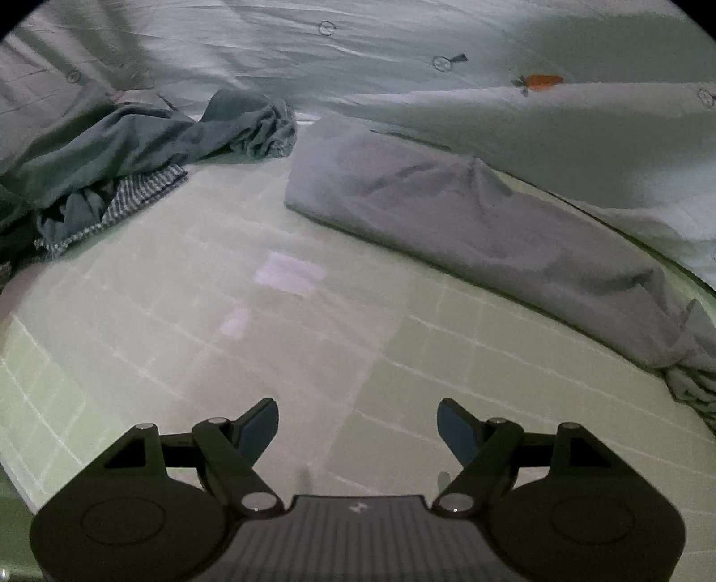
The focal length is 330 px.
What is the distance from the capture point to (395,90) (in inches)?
16.56

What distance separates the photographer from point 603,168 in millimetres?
351

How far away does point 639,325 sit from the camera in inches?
11.47

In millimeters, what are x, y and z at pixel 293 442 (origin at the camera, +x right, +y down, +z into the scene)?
(-41, 77, 211)

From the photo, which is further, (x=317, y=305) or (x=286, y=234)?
(x=286, y=234)

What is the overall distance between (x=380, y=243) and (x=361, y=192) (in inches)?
3.80

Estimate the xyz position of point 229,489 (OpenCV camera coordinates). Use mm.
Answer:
(-27, 35, 63)

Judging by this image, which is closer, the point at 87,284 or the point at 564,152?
the point at 87,284

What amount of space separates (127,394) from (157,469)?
0.20 meters

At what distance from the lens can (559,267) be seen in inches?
13.10

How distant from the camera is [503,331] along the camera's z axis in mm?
276

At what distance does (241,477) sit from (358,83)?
554 millimetres

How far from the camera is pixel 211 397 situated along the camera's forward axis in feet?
0.73

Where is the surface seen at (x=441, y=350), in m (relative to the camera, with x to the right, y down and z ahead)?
(0.069, 0.019, 0.261)

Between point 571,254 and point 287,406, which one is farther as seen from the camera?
point 571,254

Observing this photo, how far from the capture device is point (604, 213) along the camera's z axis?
1.326ft

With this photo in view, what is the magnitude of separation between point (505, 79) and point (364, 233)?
31.6cm

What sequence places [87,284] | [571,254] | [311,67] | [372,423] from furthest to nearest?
[311,67]
[571,254]
[87,284]
[372,423]

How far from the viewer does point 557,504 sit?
0.171ft

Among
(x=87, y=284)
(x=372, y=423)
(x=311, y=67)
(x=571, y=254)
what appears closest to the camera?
(x=372, y=423)

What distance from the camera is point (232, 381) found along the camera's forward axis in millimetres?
232

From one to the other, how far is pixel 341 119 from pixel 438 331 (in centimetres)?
42.5
